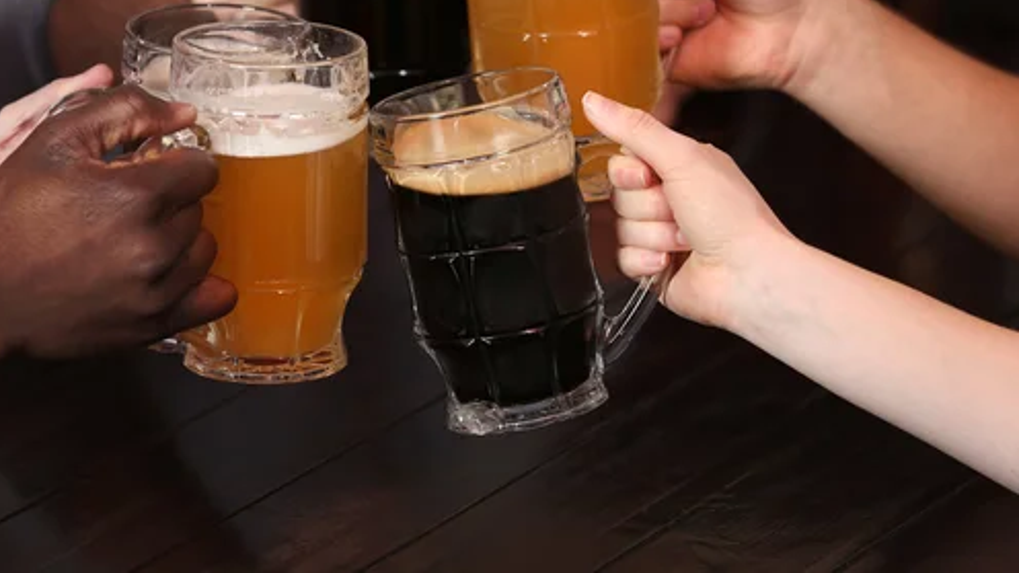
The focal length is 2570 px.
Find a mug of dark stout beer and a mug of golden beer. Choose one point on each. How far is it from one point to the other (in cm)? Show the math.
Mug of dark stout beer: pixel (502, 249), depth ~ 105.8 cm
Mug of golden beer: pixel (280, 192), depth ~ 107.9 cm
Offset across the image ~ 9.5 cm
Depth offset = 107.9 - 105.8 = 2.1 cm
Total distance = sqrt(offset across the image**2 + depth offset**2) = sqrt(9.5**2 + 2.1**2) = 9.7 cm
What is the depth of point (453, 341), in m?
1.079
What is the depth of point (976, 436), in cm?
104.1
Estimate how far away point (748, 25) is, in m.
1.392
